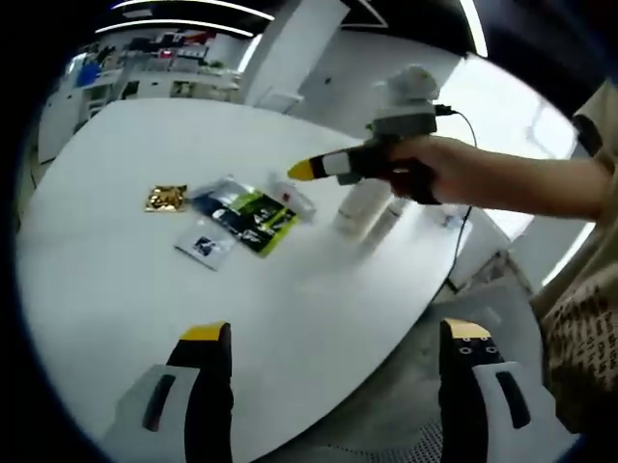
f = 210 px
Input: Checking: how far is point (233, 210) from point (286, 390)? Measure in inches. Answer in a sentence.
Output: As the crow flies, point (233, 210) to point (286, 390) is 9.5 inches.
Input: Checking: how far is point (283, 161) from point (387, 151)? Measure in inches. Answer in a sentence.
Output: As the crow flies, point (283, 161) to point (387, 151) is 14.7 inches.
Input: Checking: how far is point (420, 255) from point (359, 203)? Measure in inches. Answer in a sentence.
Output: As the crow flies, point (420, 255) to point (359, 203) is 9.3 inches.
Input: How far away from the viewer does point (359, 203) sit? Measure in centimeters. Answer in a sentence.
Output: The distance between the lens and point (359, 203) is 34.2 centimeters.
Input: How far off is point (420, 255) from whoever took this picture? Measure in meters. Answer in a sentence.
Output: Point (420, 255) appears at a camera distance of 0.467 meters.
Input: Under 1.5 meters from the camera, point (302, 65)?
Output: No
